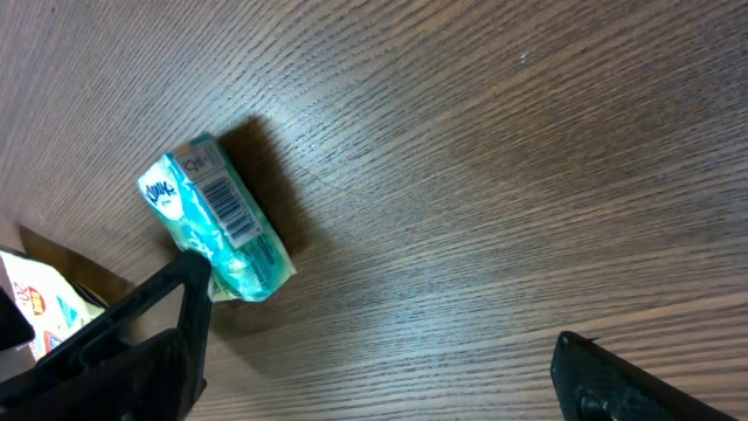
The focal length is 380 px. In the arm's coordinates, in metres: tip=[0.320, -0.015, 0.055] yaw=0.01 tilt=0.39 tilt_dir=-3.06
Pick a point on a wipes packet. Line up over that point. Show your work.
Wipes packet: at (191, 186)
Going straight down, the gripper lands at: (434, 231)
Gap right in the picture ≈ -0.092 m
Gap up in the picture ≈ 0.015 m
Picture right, in the arm's axes = (cos(yaw), sin(yaw)) = (cos(0.01), sin(0.01)) = (1.000, 0.010)
Picture up, in the arm's axes = (-sin(yaw), cos(yaw)) = (-0.010, 1.000)
Move = gap right · picture right + gap up · picture up = -0.092 · (1.000, 0.010) + 0.015 · (-0.010, 1.000) = (-0.092, 0.014) m
Goal = tip + move = (0.320, -0.015) + (-0.092, 0.014) = (0.228, -0.001) m
Length of the move = √((-0.092)² + 0.014²) = 0.093 m
Lined up to begin with (within 0.02 m)? 0.093 ≥ 0.02, so no
